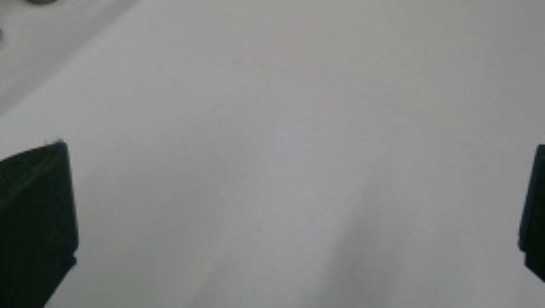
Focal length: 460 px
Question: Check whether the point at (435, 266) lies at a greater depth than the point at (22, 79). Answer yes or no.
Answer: No.

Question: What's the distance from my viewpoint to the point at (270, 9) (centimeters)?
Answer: 22.7

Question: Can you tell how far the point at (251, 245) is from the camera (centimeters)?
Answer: 15.2

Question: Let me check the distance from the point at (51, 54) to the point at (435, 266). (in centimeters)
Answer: 17.2

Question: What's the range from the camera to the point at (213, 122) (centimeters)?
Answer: 18.0

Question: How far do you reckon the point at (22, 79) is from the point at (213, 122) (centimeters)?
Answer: 8.0

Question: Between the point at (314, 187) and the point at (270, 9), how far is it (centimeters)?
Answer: 10.4

